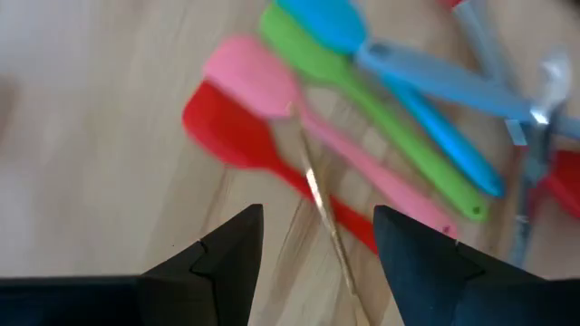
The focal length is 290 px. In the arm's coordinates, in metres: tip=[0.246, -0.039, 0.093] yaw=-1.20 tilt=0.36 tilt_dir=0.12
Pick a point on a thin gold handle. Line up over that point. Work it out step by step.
Thin gold handle: pixel (326, 222)
Spot straight below the gripper: (295, 194)
Gap right in the picture ≈ 0.021 m
Gap up in the picture ≈ -0.020 m
Picture right, in the arm's axes = (cos(yaw), sin(yaw)) = (cos(-1.20), sin(-1.20)) = (0.362, -0.932)
Picture up, in the arm's axes = (-sin(yaw), cos(yaw)) = (0.932, 0.362)
Move = gap right × picture right + gap up × picture up = 0.021 × (0.362, -0.932) + (-0.020) × (0.932, 0.362) = (-0.011, -0.027) m
New position = tip + move = (0.246, -0.039) + (-0.011, -0.027) = (0.235, -0.066) m
Distance to move = √((-0.011)² + (-0.027)²) = 0.029 m
Lined up before the move (within 0.02 m)? 0.029 ≥ 0.02, so no
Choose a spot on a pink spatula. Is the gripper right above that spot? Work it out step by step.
Pink spatula: pixel (258, 82)
Spot straight below the gripper: (295, 194)
Gap right in the picture ≈ -0.024 m
Gap up in the picture ≈ 0.073 m
Picture right, in the arm's axes = (cos(yaw), sin(yaw)) = (cos(-1.20), sin(-1.20)) = (0.362, -0.932)
Picture up, in the arm's axes = (-sin(yaw), cos(yaw)) = (0.932, 0.362)
Move = gap right × picture right + gap up × picture up = -0.024 × (0.362, -0.932) + 0.073 × (0.932, 0.362) = (0.059, 0.049) m
New position = tip + move = (0.246, -0.039) + (0.059, 0.049) = (0.305, 0.010) m
Distance to move = √(0.059² + 0.049²) = 0.077 m
Lined up (within 0.02 m)? 0.077 ≥ 0.02, so no
